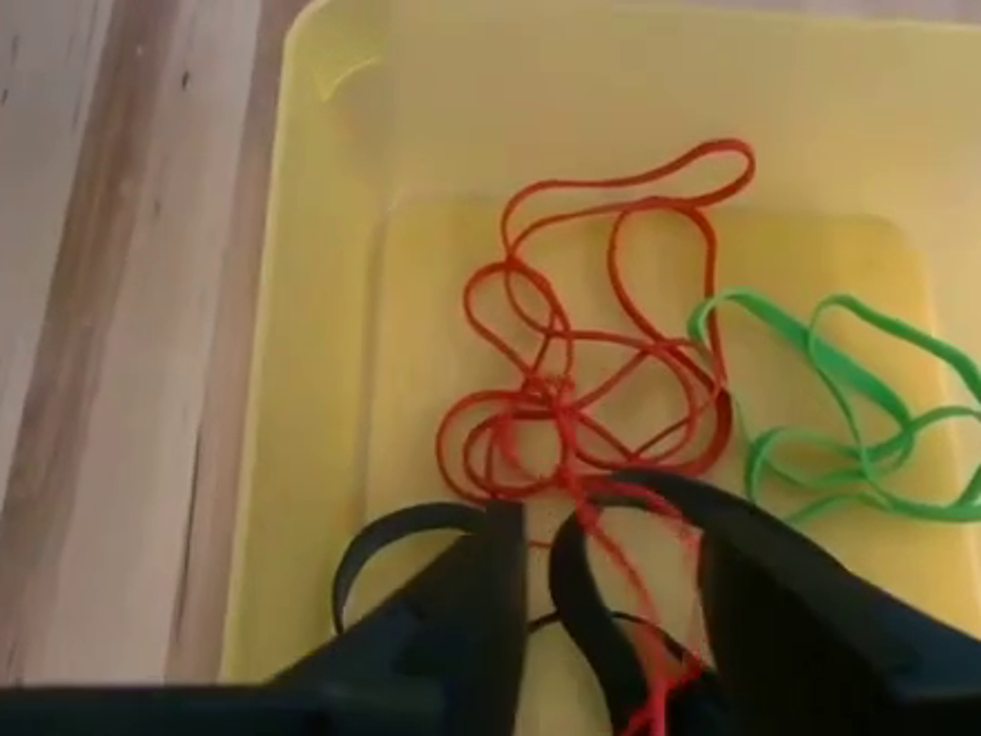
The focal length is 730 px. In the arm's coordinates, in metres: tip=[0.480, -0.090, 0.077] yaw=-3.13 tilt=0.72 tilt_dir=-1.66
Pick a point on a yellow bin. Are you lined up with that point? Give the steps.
Yellow bin: pixel (948, 199)
Spot straight below the gripper: (573, 578)
Offset right in the image ≈ 0.111 m
Offset up in the image ≈ 0.109 m
Image right, in the arm's axes = (cos(yaw), sin(yaw)) = (cos(-3.13), sin(-3.13)) = (-1.000, -0.012)
Image up, in the arm's axes = (-sin(yaw), cos(yaw)) = (0.012, -1.000)
Move = offset right × image right + offset up × image up = 0.111 × (-1.000, -0.012) + 0.109 × (0.012, -1.000) = (-0.110, -0.110) m
New position = tip + move = (0.480, -0.090) + (-0.110, -0.110) = (0.370, -0.200) m
Length of the move = √((-0.110)² + (-0.110)²) = 0.156 m
Lined up (within 0.02 m)? 0.156 ≥ 0.02, so no
